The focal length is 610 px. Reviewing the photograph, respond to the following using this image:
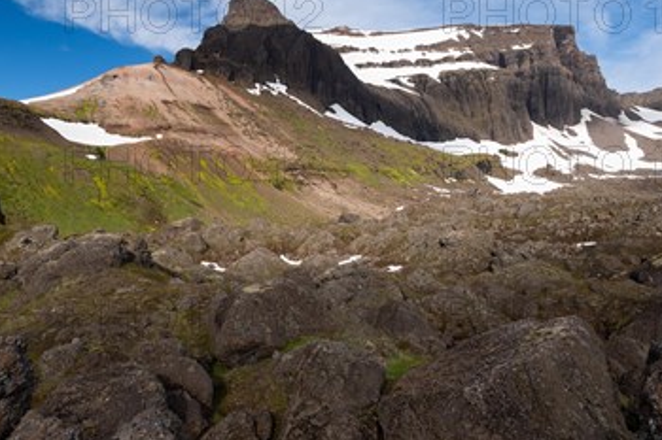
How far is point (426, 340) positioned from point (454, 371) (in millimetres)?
13283

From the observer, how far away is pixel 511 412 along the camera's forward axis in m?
20.1

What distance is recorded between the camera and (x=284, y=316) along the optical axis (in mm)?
36186

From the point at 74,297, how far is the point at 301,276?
675 inches

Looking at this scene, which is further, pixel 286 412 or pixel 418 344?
pixel 418 344

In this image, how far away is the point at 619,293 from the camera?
46.0 m

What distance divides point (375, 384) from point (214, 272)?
42230mm

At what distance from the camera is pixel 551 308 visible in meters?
44.4

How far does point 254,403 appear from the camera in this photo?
2963 cm

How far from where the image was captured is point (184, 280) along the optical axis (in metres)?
57.7

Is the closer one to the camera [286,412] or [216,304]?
[286,412]

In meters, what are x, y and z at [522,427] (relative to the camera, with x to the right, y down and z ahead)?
(5.80, 6.44, 19.69)

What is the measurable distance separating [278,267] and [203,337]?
1191 inches

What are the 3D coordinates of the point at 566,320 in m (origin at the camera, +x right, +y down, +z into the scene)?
(8.39, 3.66, 23.38)

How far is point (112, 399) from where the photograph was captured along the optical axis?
70.4ft

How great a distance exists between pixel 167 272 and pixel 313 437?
36.0m

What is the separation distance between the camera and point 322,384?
27.2 meters

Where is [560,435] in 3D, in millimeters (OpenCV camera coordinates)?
(6751, 6473, 19264)

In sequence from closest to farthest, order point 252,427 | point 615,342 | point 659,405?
point 659,405
point 252,427
point 615,342

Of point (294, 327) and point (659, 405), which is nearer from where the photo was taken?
point (659, 405)

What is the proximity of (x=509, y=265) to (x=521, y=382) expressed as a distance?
4033 centimetres

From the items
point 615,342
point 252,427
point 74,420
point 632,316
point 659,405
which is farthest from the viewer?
point 632,316

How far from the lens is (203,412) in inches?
1124
